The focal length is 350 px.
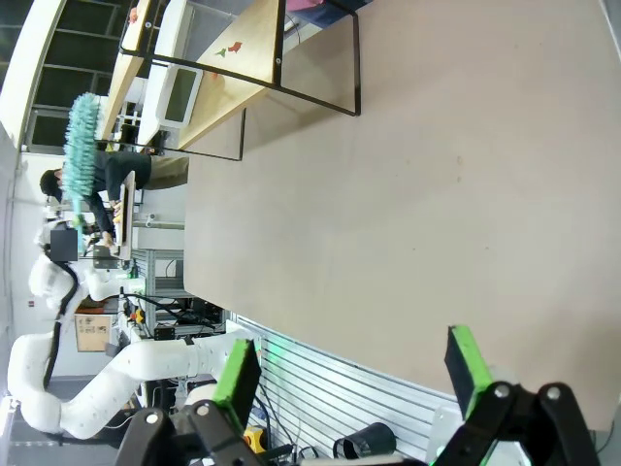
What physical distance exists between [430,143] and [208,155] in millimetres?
777

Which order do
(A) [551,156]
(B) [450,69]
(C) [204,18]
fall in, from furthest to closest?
(C) [204,18] → (B) [450,69] → (A) [551,156]

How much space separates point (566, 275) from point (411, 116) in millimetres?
282

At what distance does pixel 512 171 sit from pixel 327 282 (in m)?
0.33

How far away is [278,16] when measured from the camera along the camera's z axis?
452mm

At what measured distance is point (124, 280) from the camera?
2690 millimetres

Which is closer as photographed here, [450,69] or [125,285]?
[450,69]

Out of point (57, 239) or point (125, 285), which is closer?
point (57, 239)

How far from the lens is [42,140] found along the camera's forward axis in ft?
14.05

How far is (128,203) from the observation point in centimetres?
231.7

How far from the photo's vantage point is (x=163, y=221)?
3135mm

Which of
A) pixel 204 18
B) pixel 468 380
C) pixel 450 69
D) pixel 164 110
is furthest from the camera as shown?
pixel 204 18

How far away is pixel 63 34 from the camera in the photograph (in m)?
3.90

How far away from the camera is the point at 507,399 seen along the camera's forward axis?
85mm

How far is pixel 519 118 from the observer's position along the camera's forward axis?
1.034 ft

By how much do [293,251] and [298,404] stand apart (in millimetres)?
432

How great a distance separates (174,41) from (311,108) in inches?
78.43

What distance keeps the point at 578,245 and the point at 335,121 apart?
420 millimetres

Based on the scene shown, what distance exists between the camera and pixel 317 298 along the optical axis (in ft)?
1.91

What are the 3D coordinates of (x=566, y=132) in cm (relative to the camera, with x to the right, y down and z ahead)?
(26.3, -11.1, 27.2)

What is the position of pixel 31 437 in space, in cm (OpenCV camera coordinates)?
(-303.4, 216.2, 261.9)

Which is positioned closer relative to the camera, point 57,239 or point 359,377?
point 359,377

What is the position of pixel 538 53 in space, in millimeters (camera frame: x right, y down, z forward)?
(259, -209, 287)
